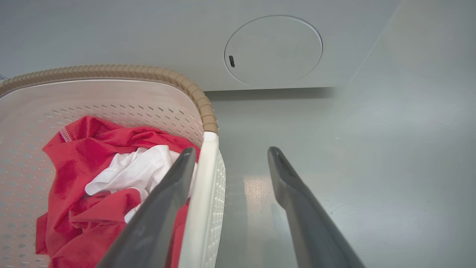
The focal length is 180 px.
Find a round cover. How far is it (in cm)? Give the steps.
Pixel: (273, 50)
Edge pixels: (225, 52), (322, 47)
Size in pixels = sqrt((322 - 225)^2 + (52 - 47)^2) = 97 px
True size ≈ 11.2 cm
Distance = focal length * true size / size in pixels = 180 * 11.2 / 97 = 20.8 cm
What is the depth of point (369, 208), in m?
0.222
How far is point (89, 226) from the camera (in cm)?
16.6
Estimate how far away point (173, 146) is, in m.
0.215
